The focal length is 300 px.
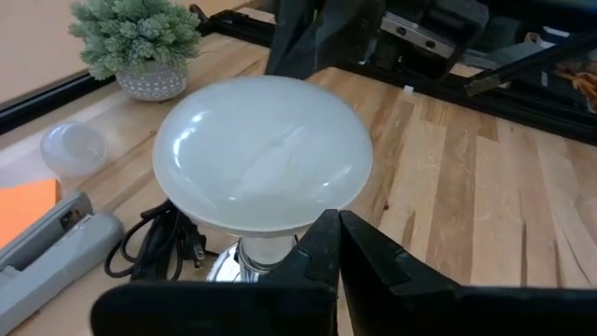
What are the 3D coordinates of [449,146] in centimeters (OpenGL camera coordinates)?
(21.1, 3.6, -43.0)

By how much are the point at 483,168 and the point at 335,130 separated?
1.168ft

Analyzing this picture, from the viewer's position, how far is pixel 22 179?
312mm

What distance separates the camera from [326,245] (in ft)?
0.247

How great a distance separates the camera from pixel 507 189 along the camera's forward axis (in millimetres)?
377

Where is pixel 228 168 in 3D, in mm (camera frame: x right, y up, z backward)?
(-28, 1, -114)

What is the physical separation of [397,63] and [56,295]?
21.72 inches

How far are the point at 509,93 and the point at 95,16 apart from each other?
0.614 m

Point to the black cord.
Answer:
[153, 245]

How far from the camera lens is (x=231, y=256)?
271 millimetres

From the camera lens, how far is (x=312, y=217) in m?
0.109

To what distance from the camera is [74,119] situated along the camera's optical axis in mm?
387

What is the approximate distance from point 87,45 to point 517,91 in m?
0.660

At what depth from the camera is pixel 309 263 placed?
0.216 feet

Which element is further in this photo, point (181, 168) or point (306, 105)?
point (306, 105)

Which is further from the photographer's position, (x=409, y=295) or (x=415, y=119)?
(x=415, y=119)

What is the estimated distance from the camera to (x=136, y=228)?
0.278 m

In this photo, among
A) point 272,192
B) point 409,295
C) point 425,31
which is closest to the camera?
point 409,295
